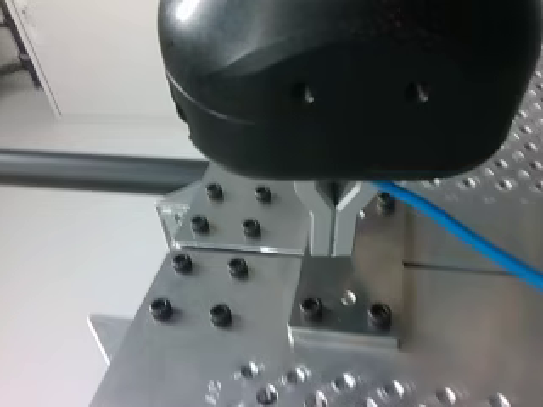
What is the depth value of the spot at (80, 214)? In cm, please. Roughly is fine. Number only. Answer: 142
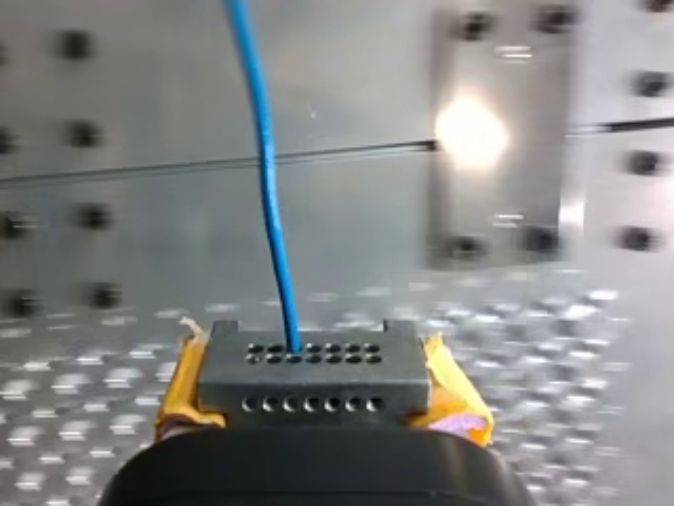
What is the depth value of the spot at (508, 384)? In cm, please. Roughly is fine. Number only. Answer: 27
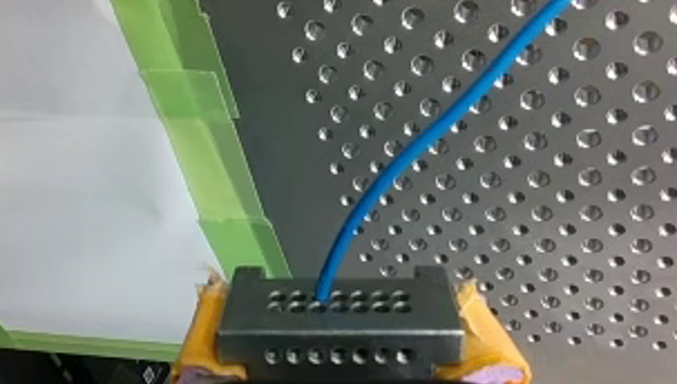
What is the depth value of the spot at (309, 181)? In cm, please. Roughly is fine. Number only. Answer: 33
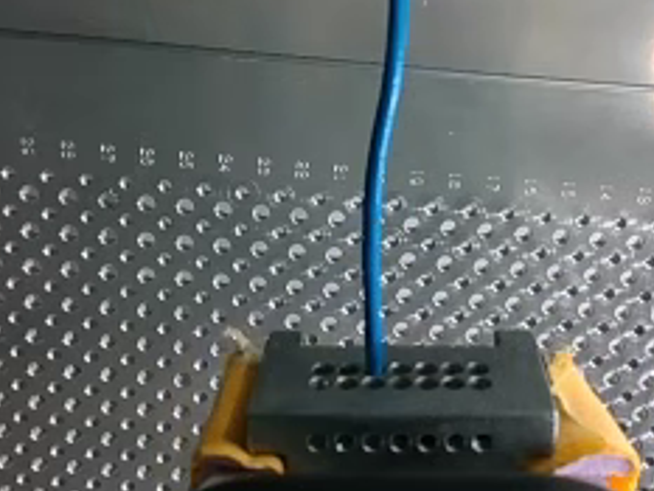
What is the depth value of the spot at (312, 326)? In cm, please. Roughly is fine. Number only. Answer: 47
